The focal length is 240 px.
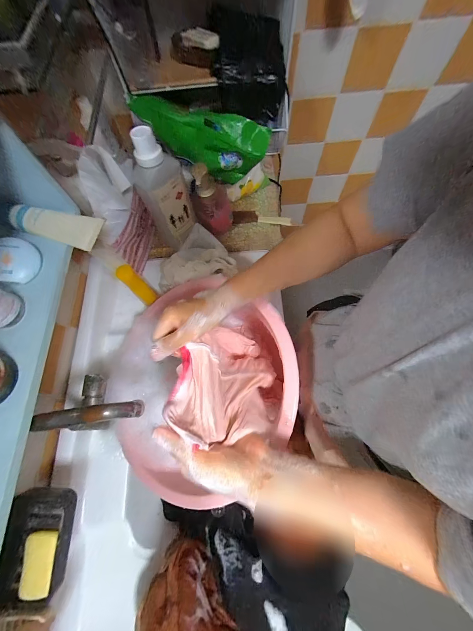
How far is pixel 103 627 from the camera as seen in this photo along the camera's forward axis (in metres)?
0.42

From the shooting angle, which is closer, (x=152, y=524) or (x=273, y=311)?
(x=273, y=311)

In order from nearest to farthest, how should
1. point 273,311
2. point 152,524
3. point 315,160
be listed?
point 273,311 → point 152,524 → point 315,160

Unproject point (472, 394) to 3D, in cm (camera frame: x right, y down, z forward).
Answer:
(17.9, 6.0, 18.1)

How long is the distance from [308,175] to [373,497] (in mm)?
1258

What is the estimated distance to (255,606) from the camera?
0.37 m

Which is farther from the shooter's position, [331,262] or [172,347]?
[331,262]

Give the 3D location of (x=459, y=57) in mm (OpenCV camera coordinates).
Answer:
(694, -803, 740)

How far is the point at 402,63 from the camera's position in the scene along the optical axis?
30.52 inches

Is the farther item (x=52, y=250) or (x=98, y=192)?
(x=98, y=192)

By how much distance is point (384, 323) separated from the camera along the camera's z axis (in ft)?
0.84

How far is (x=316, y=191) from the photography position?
1.17 metres

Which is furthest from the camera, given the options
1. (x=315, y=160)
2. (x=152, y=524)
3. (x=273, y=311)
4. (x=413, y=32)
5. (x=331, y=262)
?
(x=315, y=160)

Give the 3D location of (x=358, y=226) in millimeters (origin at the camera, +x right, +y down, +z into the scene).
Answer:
(175, -127, 340)

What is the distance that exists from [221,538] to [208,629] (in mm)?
130

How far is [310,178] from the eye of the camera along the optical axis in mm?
1161

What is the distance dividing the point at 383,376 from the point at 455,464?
91 mm

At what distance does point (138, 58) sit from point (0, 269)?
2.118 ft

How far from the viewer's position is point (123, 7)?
0.52 meters

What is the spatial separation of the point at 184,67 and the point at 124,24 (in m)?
0.15

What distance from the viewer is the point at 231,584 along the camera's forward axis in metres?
0.38

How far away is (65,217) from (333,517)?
0.55m

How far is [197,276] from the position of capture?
55.8cm
